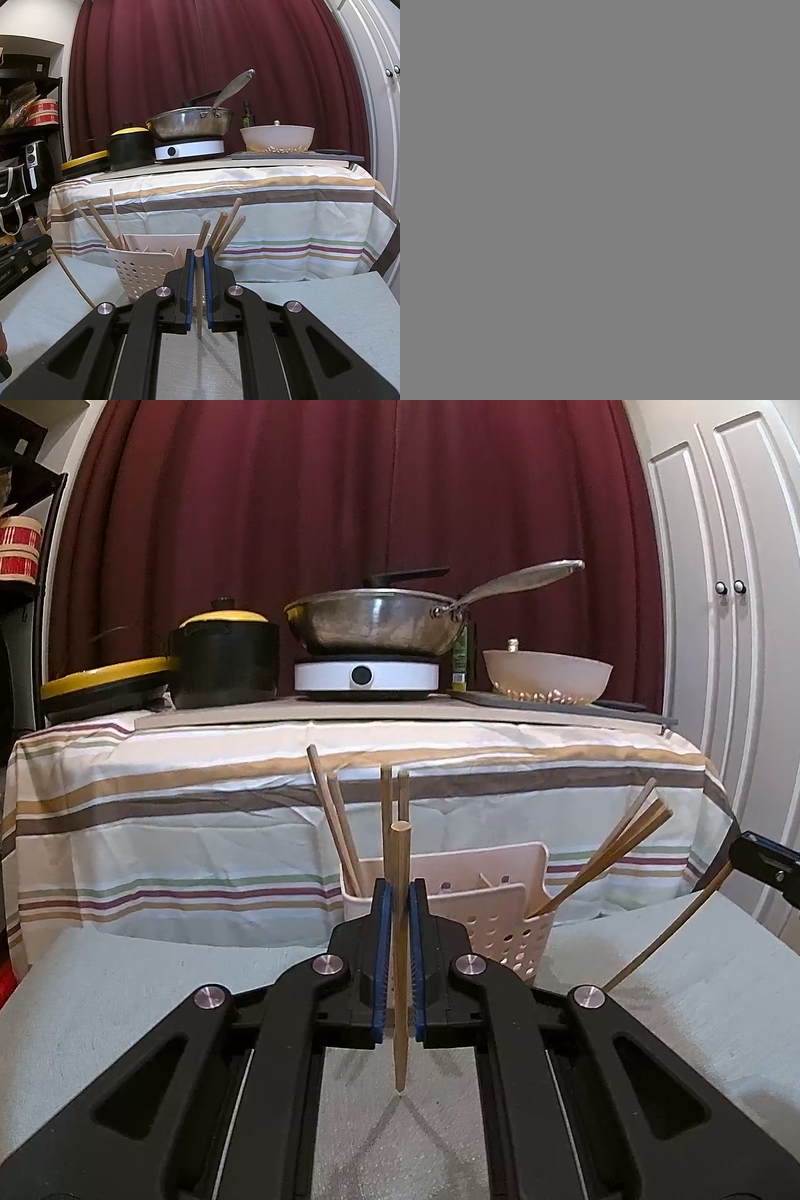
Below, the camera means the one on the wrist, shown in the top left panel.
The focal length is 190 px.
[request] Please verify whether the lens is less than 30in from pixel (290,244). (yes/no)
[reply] yes
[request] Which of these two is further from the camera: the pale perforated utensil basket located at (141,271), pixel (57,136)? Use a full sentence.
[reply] Of the pale perforated utensil basket located at (141,271) and pixel (57,136), the one with the larger depth is pixel (57,136).
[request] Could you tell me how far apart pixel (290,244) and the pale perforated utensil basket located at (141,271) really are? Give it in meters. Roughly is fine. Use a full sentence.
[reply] The distance separating pixel (290,244) and the pale perforated utensil basket located at (141,271) is roughly 0.35m.
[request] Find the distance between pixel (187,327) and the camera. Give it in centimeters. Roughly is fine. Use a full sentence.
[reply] The range from the camera to pixel (187,327) is 6cm.
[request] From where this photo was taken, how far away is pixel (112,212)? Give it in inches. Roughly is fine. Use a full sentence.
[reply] In this image, the depth of pixel (112,212) is roughly 22in.
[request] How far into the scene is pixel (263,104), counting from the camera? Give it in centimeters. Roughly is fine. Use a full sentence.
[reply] From the viewpoint of this photo, pixel (263,104) is 82cm away.
